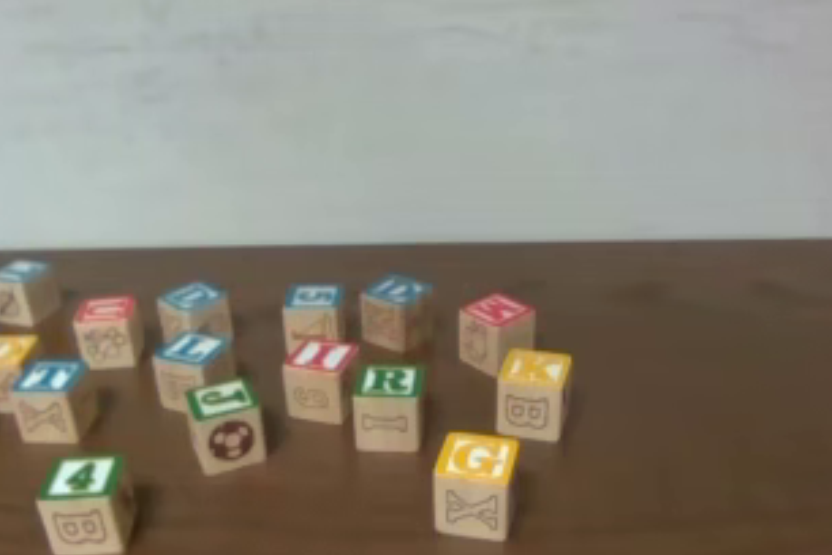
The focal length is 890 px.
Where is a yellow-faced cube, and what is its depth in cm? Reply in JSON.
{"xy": [477, 458], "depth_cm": 35.2}
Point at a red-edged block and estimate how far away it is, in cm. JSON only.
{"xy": [314, 368], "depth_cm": 42.1}
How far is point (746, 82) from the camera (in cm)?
54.8
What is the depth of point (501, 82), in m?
0.562
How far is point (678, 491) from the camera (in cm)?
37.4
